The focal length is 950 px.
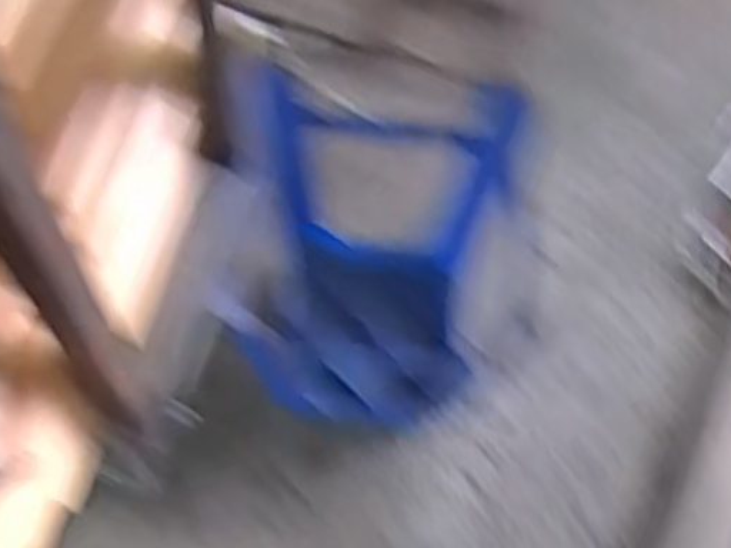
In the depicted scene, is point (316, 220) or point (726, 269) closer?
point (316, 220)

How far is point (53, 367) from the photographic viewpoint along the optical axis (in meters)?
0.78

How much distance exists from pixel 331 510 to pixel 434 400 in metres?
0.21

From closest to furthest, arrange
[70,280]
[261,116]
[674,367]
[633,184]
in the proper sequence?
[70,280], [261,116], [674,367], [633,184]

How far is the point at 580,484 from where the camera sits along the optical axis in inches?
51.63

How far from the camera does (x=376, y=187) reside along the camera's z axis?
4.437 feet

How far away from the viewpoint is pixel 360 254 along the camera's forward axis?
1.38m

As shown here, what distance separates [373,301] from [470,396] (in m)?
0.19

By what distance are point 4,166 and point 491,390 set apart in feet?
3.01

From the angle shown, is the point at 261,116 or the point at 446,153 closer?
the point at 261,116

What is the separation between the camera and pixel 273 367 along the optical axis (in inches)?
50.23

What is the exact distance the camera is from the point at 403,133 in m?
1.30

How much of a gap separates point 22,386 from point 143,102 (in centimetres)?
33.8

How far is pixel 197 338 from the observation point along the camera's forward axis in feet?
4.03

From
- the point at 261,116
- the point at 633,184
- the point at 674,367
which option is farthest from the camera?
the point at 633,184

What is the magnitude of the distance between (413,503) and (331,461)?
0.421 feet

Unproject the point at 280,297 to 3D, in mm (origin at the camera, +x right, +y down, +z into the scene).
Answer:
(-122, 34, 1377)

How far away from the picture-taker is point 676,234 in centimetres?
163.9

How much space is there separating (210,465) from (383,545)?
263 mm

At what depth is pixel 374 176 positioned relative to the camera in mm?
1335

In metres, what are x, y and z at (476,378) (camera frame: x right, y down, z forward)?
(0.153, 0.145, 1.316)

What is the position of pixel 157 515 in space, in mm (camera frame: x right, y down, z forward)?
(-280, 326, 1293)

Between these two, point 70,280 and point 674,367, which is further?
point 674,367
